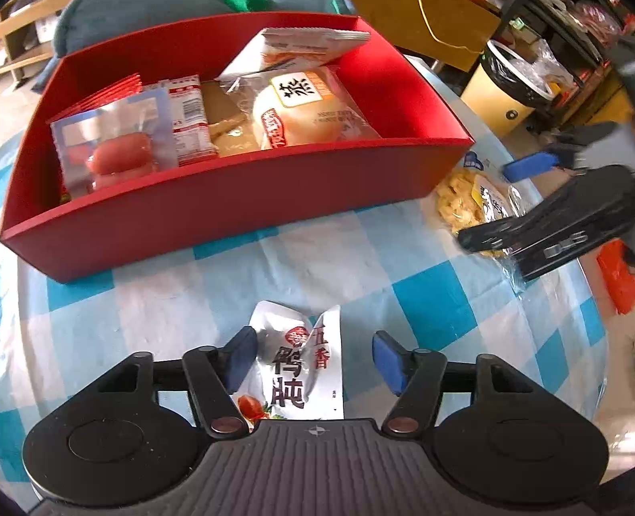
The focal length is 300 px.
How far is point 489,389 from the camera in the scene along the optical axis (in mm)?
68

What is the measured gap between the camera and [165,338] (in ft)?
0.491

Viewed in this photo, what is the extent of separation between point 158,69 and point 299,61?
14.0cm

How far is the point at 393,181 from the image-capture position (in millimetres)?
185

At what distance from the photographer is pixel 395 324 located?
0.599 feet

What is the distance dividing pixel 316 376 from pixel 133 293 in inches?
4.59

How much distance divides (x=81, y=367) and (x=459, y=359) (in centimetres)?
24.6

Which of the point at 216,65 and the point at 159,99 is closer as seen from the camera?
the point at 159,99

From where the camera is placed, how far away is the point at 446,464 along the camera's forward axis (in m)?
0.044

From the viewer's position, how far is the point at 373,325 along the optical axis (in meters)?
0.179

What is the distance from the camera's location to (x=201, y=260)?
6.74 inches

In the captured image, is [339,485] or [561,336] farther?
[561,336]

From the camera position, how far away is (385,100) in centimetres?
22.9

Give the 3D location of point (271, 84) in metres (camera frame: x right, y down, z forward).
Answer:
(-0.029, -0.109, 0.164)

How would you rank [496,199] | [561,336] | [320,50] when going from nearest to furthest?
[320,50] < [496,199] < [561,336]

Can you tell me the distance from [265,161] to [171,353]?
0.115 meters

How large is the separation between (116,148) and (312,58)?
0.132m

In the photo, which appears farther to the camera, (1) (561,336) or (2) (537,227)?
(1) (561,336)

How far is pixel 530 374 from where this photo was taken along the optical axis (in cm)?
19.4

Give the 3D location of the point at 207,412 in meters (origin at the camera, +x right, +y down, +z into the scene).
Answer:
(-0.027, 0.038, 0.064)

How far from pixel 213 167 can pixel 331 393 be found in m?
0.116

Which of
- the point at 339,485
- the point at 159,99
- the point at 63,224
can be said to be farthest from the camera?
the point at 159,99

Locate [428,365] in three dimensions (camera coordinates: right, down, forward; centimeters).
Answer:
(3.6, 3.5, 8.8)
